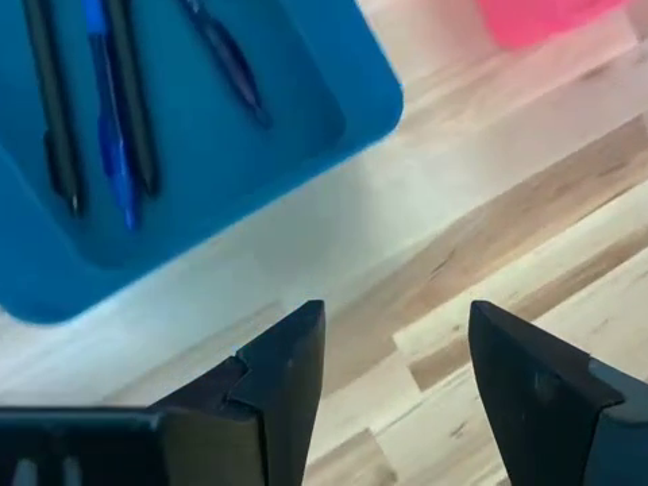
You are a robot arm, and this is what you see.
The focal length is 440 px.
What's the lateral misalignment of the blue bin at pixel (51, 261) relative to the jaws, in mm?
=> Left by 166mm
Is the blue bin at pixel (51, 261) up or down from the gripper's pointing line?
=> Down
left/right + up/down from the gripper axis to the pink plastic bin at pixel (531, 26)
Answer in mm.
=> Right by 97mm; up by 94mm
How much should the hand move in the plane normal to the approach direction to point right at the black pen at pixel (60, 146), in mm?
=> Left by 165mm; up by 28mm
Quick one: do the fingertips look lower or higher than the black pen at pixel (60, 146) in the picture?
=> Lower
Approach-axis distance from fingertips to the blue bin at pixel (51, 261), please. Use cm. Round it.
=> ~10cm
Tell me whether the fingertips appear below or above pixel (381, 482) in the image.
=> Above
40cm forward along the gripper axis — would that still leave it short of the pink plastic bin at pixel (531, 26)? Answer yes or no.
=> No
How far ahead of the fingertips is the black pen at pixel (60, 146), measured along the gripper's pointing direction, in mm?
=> ~126mm
